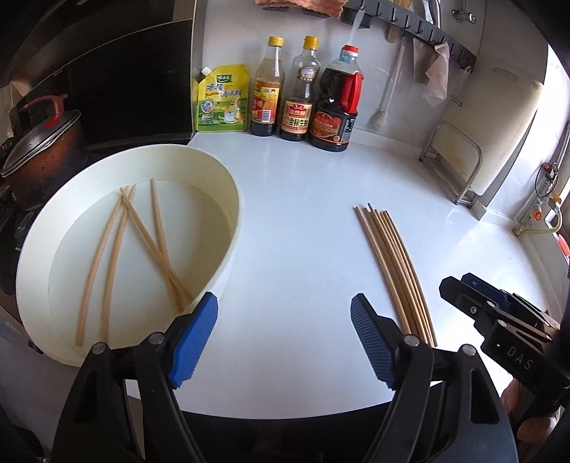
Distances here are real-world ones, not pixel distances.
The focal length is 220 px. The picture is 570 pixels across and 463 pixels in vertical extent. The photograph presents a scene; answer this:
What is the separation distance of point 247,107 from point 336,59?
0.24 metres

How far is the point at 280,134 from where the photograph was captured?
0.48 m

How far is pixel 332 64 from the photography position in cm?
34.9

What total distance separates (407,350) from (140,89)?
598mm

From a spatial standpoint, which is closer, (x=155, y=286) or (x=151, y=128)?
(x=155, y=286)

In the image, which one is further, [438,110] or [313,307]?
[438,110]

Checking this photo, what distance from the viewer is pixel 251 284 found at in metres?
0.23

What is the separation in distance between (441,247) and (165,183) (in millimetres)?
468

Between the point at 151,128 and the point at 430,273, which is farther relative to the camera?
the point at 151,128

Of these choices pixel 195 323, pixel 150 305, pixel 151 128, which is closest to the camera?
pixel 195 323

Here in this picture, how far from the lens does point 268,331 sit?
0.648ft

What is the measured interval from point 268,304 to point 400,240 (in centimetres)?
22.4

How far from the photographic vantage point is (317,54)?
359mm

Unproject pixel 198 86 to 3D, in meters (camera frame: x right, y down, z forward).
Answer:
(-0.204, -0.364, 0.396)

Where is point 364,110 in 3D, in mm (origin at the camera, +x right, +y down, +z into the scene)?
(214, -343, 483)

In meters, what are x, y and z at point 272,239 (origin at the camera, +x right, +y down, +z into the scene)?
(-0.015, 0.001, 0.275)

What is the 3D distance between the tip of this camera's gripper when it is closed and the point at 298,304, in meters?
0.10

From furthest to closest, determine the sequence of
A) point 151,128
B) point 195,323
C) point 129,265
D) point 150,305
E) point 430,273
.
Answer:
1. point 151,128
2. point 430,273
3. point 129,265
4. point 150,305
5. point 195,323

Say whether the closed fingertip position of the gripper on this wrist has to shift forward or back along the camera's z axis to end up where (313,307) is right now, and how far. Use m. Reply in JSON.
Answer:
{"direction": "forward", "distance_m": 0.091}

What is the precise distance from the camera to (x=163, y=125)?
0.41 metres

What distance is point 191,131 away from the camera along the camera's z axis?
440mm

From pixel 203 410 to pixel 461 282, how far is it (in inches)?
9.15

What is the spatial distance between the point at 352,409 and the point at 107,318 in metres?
0.25

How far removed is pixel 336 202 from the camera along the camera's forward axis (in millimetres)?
345

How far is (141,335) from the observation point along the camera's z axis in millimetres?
147

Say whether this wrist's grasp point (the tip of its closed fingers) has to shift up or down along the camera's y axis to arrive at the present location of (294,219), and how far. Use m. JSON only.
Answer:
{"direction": "up", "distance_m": 0.062}

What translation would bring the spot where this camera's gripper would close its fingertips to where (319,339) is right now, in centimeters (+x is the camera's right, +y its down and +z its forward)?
(3.5, 6.5, 6.8)
